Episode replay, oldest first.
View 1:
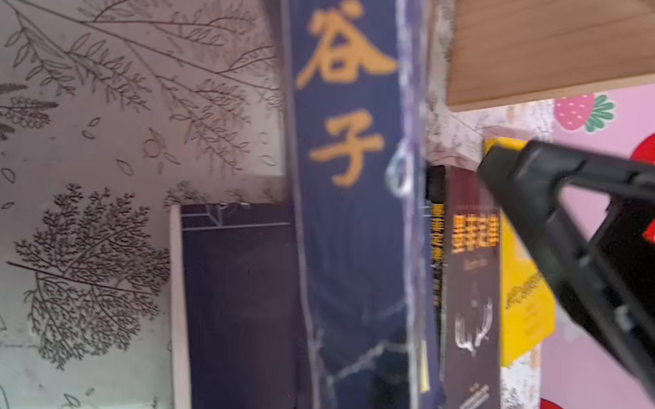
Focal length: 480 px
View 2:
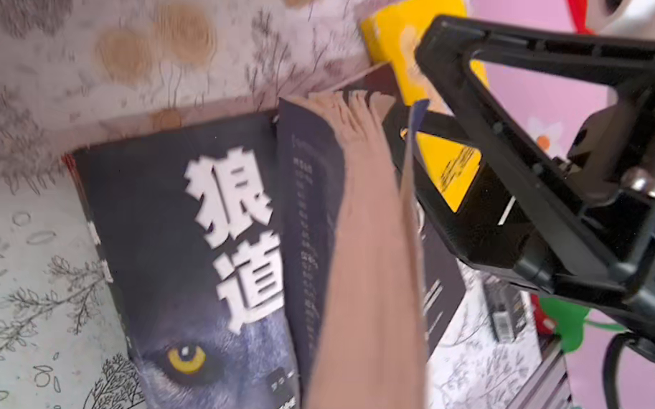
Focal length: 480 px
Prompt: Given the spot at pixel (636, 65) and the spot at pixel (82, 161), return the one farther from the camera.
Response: The spot at pixel (82, 161) is further away.

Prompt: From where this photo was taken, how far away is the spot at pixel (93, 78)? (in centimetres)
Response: About 24.8 cm.

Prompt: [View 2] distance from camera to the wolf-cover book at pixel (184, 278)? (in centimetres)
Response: The depth is 25.5 cm.

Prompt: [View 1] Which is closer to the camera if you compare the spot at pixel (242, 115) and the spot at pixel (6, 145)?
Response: It's the spot at pixel (6, 145).

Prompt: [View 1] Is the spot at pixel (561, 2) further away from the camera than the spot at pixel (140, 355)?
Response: yes

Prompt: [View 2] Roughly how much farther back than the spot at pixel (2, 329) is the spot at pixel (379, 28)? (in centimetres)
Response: Roughly 16.9 cm farther from the camera.

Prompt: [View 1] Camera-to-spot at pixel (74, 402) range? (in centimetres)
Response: Maybe 18.9 cm.

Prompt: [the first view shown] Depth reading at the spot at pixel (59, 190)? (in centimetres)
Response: Its depth is about 18.6 cm.

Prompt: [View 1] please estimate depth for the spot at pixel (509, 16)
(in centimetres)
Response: Its depth is about 38.5 cm.

